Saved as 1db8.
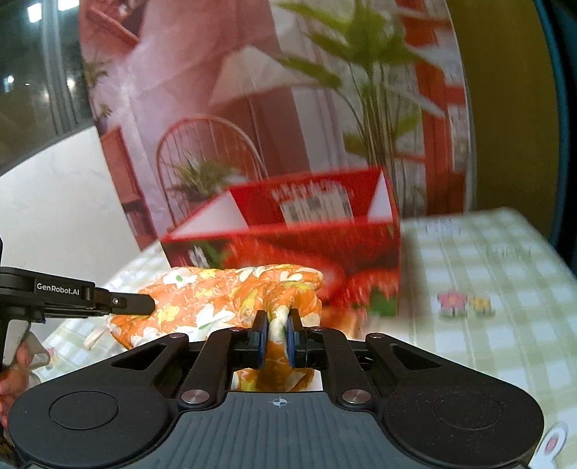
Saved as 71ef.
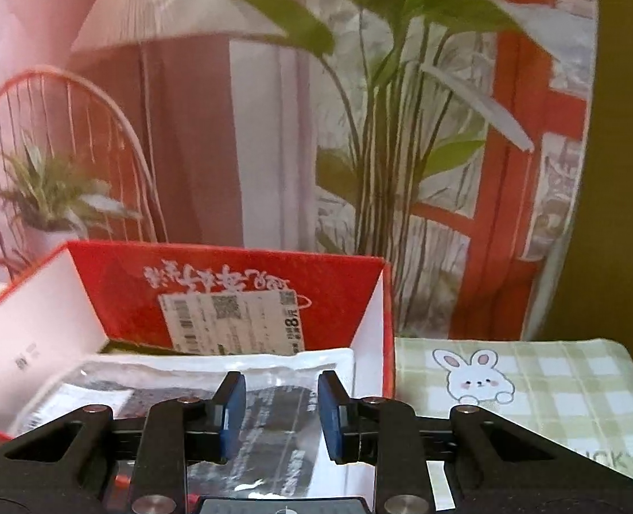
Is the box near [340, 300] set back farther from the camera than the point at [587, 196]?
No.
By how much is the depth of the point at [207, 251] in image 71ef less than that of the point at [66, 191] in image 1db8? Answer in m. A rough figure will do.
0.58 meters.
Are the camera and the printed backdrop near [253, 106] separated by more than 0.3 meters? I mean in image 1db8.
Yes.
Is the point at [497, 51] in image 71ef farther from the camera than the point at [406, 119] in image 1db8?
No.
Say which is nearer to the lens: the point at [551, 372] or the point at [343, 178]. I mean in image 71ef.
The point at [551, 372].
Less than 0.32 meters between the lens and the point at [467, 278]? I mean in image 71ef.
No.
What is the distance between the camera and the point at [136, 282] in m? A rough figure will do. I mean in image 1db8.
0.53 meters.
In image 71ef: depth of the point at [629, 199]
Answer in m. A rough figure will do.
0.41 meters.
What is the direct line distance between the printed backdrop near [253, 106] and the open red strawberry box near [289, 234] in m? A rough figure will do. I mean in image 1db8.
0.47 meters.
